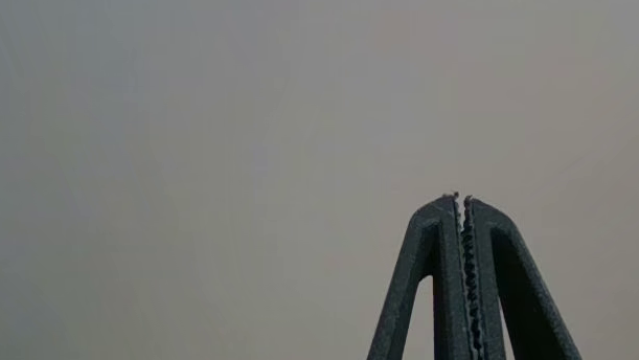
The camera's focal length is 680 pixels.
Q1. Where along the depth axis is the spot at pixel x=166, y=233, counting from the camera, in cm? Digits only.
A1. 57.7

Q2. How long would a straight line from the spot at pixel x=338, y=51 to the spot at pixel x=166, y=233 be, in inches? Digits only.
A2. 8.4

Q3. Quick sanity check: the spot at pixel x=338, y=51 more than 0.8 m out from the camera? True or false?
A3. False

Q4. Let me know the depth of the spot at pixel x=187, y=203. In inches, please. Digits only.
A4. 22.1

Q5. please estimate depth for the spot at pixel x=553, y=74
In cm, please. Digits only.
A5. 49.6

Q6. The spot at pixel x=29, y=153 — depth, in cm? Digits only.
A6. 54.3

